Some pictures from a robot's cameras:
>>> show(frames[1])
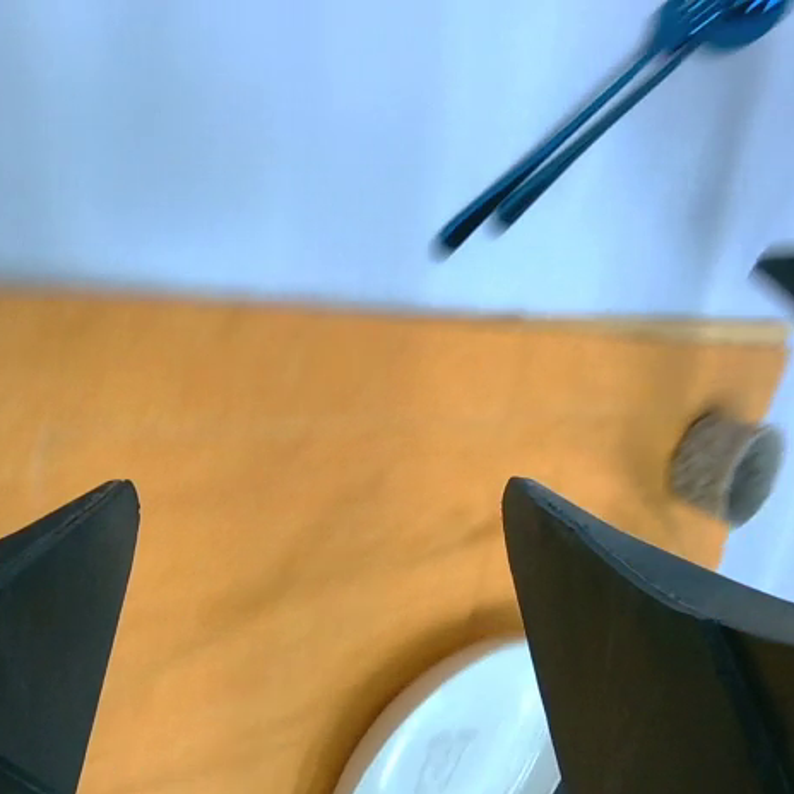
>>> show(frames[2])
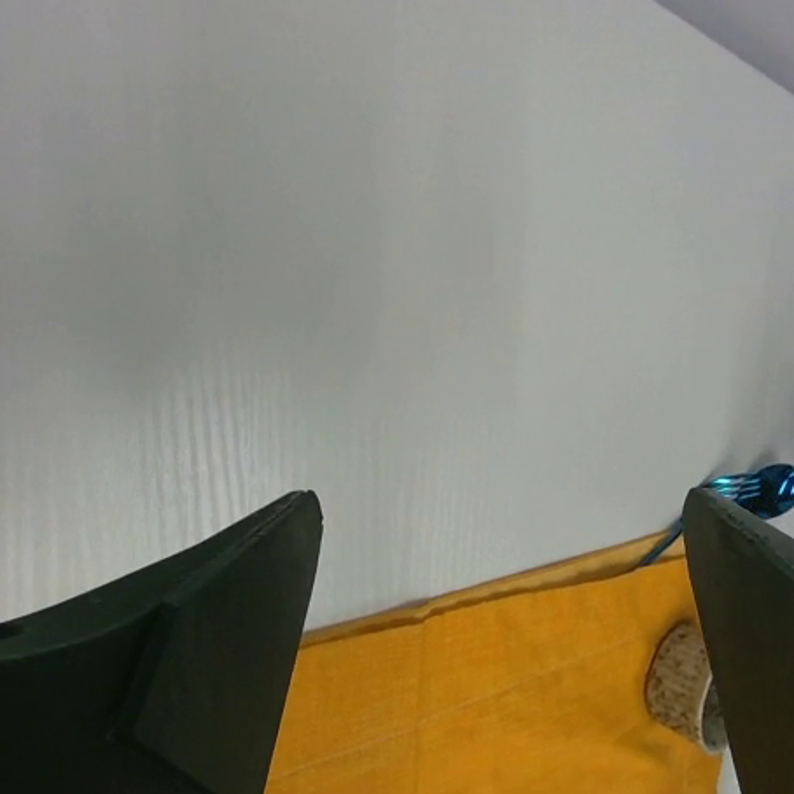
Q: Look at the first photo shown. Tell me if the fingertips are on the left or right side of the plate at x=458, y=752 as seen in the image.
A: left
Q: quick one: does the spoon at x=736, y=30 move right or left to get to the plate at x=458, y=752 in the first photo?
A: left
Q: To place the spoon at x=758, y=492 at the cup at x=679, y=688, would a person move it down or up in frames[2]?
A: down
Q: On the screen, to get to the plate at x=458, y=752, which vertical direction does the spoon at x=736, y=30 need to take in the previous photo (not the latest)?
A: down
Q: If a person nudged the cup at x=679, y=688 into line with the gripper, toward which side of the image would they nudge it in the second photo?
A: left
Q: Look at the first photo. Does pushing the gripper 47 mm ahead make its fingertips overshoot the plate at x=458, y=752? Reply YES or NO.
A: YES
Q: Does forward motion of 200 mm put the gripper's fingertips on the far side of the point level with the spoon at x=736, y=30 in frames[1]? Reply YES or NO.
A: NO
